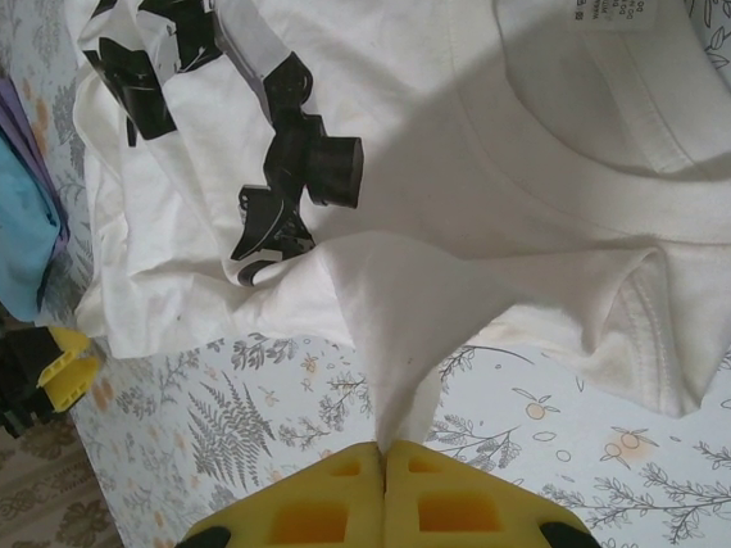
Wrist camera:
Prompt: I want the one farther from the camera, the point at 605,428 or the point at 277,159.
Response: point at 277,159

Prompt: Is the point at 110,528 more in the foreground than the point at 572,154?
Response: Nope

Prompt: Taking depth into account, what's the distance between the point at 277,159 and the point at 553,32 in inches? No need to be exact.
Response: 7

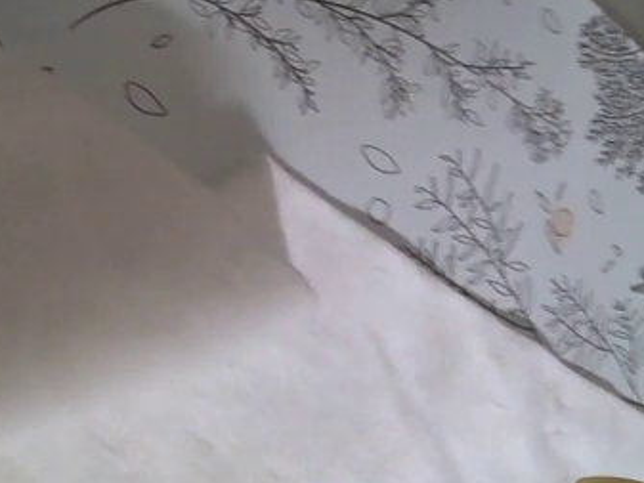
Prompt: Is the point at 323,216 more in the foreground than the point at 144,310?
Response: Nope

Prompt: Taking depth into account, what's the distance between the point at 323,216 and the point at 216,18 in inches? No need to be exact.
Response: 2

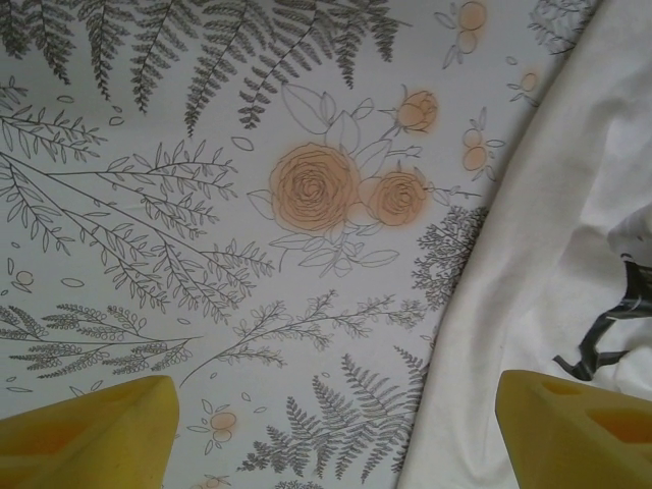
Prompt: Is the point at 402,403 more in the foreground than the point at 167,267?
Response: Nope

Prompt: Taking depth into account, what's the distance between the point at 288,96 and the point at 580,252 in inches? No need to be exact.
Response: 7

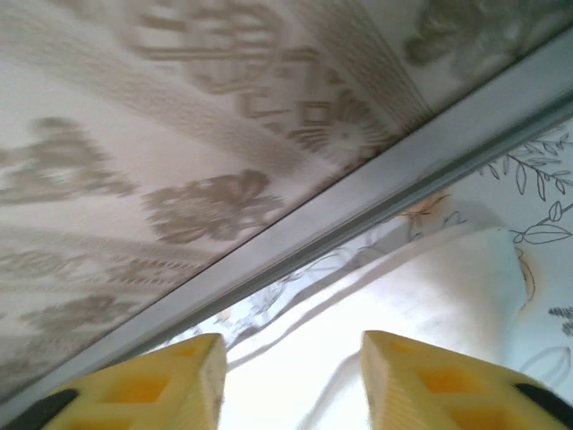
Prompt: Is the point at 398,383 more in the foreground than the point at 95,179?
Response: Yep

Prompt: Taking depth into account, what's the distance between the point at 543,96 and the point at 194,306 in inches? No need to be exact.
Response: 8

